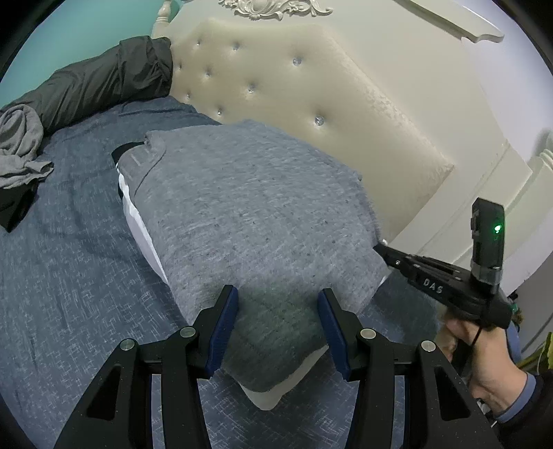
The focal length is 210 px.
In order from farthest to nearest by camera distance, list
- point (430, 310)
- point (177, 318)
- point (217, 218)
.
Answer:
point (430, 310)
point (177, 318)
point (217, 218)

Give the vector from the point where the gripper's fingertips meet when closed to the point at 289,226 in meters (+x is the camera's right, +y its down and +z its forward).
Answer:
(0.011, -0.040, 0.030)

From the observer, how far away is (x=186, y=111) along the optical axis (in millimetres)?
558

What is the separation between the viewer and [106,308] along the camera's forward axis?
192 millimetres

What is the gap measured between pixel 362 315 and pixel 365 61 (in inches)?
16.64

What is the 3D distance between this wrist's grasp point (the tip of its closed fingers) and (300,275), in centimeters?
1.9

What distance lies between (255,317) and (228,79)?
1.870 feet

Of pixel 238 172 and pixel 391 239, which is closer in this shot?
pixel 238 172

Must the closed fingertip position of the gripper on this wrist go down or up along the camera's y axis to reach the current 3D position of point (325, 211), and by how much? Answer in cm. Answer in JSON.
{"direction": "up", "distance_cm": 5.4}

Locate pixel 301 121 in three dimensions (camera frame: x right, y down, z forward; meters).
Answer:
(0.051, -0.228, 0.386)

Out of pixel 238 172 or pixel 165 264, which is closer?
pixel 165 264

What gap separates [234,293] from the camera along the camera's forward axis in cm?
10.8

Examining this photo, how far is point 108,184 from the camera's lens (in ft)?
1.045

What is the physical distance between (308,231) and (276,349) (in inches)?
3.60

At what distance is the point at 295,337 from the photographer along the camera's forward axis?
0.110m

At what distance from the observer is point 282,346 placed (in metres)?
0.106

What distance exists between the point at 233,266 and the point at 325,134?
341 mm

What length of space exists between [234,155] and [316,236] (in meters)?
0.130

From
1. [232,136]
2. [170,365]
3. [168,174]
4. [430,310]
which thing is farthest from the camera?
[430,310]

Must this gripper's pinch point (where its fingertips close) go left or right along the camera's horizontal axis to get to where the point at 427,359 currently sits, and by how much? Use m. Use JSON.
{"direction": "right", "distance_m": 0.054}

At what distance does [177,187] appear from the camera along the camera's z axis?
173mm

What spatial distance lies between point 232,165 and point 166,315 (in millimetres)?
186

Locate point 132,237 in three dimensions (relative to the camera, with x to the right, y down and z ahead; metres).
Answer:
(-0.217, 0.006, 0.269)

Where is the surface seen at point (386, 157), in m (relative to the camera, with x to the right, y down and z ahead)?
(0.191, -0.132, 0.316)

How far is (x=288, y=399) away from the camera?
0.183m

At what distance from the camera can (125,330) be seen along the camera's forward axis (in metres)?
0.185

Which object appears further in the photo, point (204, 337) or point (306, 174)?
point (306, 174)
